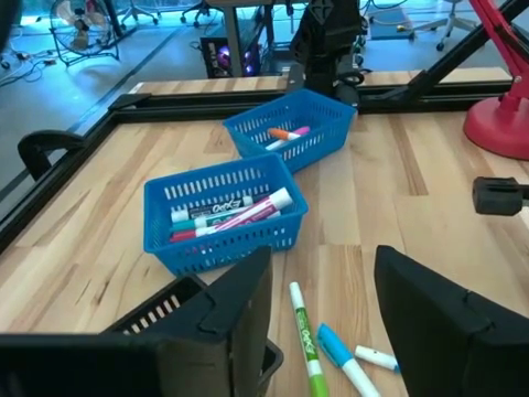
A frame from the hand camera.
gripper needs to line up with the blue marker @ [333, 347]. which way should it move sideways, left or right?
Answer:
right
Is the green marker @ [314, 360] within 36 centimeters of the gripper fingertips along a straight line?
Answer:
yes
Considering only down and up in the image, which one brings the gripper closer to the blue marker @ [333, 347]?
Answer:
down
